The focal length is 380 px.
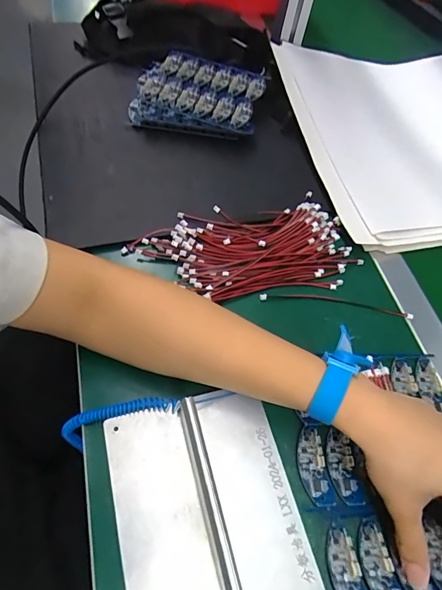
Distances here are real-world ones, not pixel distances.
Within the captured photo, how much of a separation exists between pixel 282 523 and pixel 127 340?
7.75 inches

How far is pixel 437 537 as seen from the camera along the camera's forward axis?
314mm

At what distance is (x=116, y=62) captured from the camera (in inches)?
24.64

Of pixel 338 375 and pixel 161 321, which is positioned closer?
pixel 338 375

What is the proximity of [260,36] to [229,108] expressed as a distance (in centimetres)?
16.6

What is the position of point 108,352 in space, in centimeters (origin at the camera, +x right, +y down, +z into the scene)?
(-10.3, 5.3, 35.0)

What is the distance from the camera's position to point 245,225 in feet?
1.512

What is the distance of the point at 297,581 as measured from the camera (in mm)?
287

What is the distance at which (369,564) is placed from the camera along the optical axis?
298 millimetres

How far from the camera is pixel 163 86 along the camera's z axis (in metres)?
0.545

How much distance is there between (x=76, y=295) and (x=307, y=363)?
204 mm

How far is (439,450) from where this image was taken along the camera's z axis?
272 mm

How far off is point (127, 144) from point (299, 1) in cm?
46.8

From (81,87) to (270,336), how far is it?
0.512 m

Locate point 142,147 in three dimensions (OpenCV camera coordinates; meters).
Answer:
(-0.109, -0.206, 0.533)

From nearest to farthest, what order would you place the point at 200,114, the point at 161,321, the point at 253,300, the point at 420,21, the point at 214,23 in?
the point at 161,321 < the point at 253,300 < the point at 200,114 < the point at 214,23 < the point at 420,21

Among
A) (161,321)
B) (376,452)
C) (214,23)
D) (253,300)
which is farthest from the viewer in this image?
(214,23)

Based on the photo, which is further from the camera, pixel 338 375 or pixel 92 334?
pixel 92 334

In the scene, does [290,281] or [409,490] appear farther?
[290,281]

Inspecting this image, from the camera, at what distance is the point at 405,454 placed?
10.60 inches

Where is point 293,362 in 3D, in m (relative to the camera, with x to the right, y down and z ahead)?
(0.056, 0.053, 0.297)

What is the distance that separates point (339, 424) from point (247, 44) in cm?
59.2

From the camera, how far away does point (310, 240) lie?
1.502 ft
